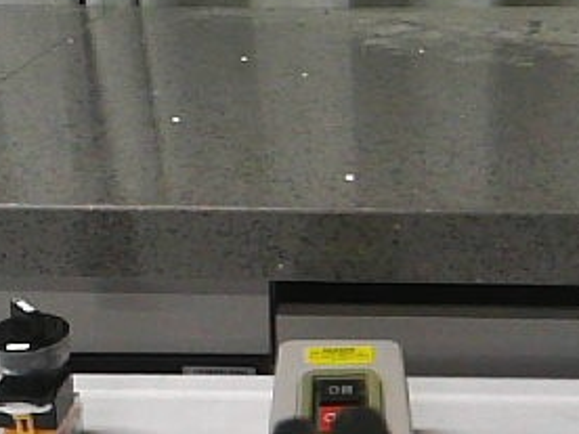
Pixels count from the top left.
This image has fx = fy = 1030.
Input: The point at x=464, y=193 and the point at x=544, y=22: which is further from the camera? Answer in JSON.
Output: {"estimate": "point at x=544, y=22"}
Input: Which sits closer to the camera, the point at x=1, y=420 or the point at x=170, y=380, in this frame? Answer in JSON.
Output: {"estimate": "point at x=1, y=420"}
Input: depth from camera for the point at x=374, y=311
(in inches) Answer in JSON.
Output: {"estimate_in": 21.2}
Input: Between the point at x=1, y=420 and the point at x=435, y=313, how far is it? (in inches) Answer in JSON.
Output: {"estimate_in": 8.7}
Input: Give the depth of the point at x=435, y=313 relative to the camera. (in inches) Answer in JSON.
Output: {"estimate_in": 21.1}
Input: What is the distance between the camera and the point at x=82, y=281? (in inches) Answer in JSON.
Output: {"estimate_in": 21.2}
